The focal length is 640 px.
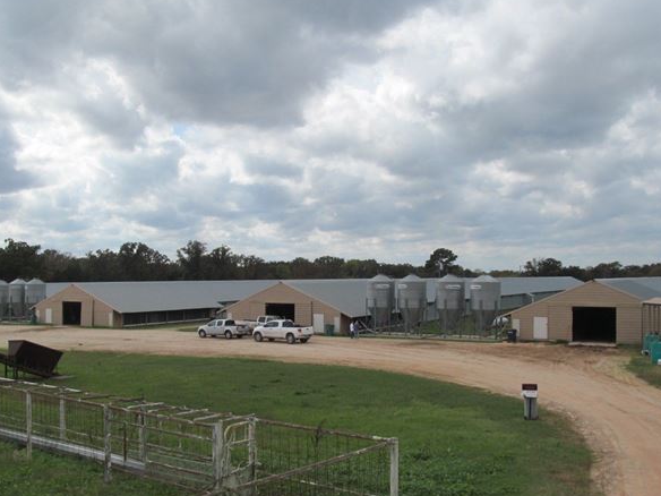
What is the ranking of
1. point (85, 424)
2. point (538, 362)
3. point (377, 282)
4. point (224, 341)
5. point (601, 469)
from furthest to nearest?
1. point (377, 282)
2. point (224, 341)
3. point (538, 362)
4. point (85, 424)
5. point (601, 469)

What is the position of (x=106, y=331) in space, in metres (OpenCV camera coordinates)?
(-18.50, 6.92, 52.04)

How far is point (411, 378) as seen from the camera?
2475cm

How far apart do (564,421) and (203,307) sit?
182ft

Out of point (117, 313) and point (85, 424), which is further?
point (117, 313)

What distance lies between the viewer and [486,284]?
47.7 meters

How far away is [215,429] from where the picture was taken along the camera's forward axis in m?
9.13

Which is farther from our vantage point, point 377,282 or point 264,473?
point 377,282

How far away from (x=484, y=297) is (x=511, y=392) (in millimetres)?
26207

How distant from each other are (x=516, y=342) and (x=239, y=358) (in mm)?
18752

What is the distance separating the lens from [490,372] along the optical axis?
27.2m

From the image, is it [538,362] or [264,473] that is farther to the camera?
[538,362]

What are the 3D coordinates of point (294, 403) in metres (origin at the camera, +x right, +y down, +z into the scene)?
(-1.03, 4.50, 18.29)

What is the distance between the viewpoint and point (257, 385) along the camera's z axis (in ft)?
72.6

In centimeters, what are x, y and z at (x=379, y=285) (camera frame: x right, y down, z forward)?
(393, 309, 5151)

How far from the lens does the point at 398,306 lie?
166ft

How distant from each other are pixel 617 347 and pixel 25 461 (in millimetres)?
33500

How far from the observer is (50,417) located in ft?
50.7

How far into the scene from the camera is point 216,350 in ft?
119

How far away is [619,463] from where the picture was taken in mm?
12663

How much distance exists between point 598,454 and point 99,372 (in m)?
19.9

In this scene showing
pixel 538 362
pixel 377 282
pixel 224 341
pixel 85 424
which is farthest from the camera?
pixel 377 282

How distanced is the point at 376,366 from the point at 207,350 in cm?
1170
